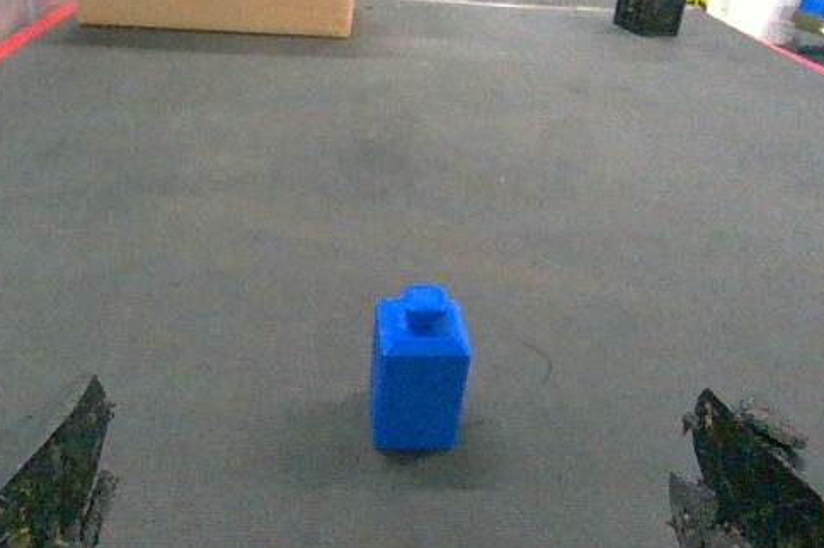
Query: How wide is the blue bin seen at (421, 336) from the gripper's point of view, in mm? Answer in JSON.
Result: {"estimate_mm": 50}
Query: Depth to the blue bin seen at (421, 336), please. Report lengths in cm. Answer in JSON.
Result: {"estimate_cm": 35.0}
